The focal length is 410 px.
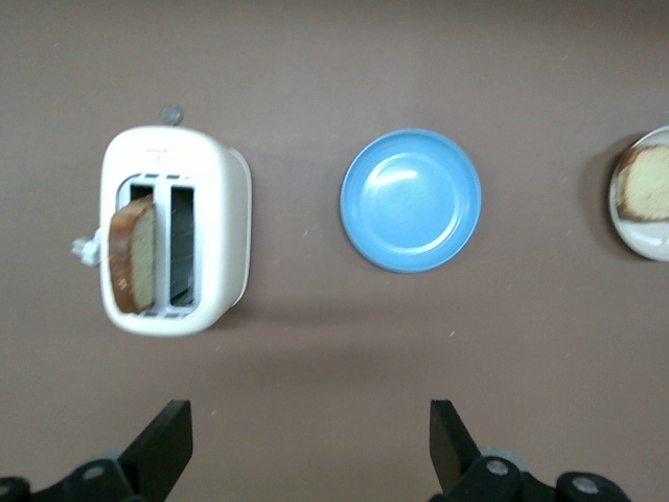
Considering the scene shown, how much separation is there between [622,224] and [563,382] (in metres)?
0.261

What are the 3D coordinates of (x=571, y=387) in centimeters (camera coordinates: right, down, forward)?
(37.3, 21.1, 64.3)

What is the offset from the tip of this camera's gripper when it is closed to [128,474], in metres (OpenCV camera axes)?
(-0.047, -0.002, -0.054)

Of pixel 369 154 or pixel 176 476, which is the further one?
pixel 369 154

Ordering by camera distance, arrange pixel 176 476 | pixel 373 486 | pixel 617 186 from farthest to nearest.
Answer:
pixel 373 486, pixel 617 186, pixel 176 476

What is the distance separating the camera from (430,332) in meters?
0.617

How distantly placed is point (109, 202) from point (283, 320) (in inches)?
11.26

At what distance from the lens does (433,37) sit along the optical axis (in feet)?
1.879

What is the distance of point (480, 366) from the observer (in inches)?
24.74

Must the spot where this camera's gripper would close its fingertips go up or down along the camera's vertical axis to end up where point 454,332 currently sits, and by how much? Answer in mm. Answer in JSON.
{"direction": "down", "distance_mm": 55}

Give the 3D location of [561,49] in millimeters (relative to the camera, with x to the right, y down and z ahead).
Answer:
(327, -301, 587)

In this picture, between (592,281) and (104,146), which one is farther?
(592,281)

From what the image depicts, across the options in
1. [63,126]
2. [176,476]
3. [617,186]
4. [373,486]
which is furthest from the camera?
[373,486]

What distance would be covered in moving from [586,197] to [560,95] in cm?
15.7

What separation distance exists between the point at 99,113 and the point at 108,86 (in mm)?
39

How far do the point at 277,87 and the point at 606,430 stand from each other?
0.743 meters

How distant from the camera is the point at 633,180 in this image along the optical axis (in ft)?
1.897

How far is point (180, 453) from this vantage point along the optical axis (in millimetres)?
141

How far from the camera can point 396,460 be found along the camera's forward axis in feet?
2.085

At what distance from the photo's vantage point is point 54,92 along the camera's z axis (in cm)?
54.7

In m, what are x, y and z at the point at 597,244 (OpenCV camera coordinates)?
(0.402, -0.018, 0.622)

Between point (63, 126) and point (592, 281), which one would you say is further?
point (592, 281)

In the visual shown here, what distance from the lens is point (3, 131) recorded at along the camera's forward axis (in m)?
0.549

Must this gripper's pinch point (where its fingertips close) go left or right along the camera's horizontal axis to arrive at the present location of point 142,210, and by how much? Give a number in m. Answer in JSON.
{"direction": "left", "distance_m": 0.177}

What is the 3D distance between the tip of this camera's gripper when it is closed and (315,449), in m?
0.519

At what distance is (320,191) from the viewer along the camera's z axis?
58.5 cm

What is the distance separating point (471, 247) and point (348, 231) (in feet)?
0.630
